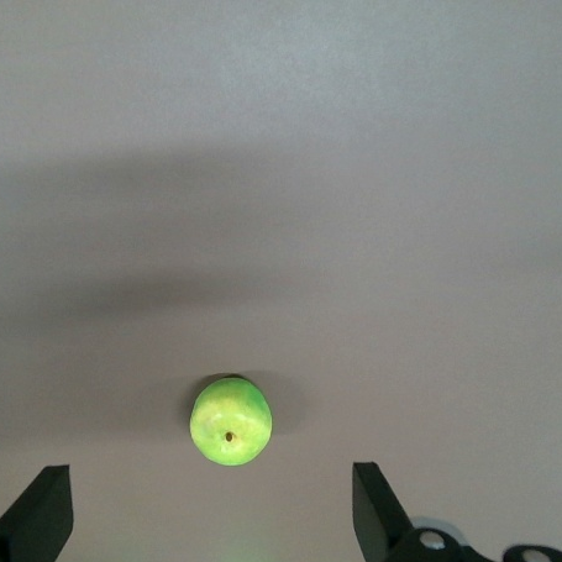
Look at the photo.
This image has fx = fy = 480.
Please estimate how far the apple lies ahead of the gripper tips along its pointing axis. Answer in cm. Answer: roughly 28 centimeters
